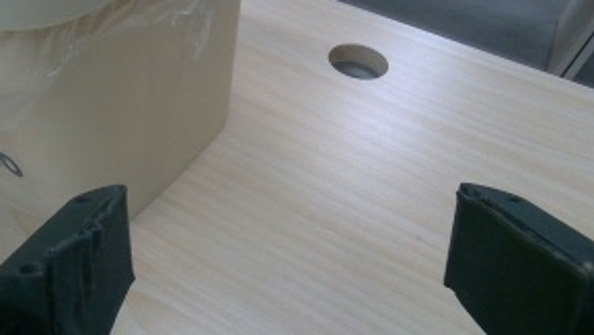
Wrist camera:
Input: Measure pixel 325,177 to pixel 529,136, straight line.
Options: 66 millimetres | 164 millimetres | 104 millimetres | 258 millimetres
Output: 164 millimetres
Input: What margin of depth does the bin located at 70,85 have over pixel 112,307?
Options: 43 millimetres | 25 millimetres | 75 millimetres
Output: 75 millimetres
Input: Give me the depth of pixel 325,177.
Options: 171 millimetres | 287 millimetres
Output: 287 millimetres
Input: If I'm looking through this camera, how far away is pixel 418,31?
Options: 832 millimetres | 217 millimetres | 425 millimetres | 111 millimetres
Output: 425 millimetres
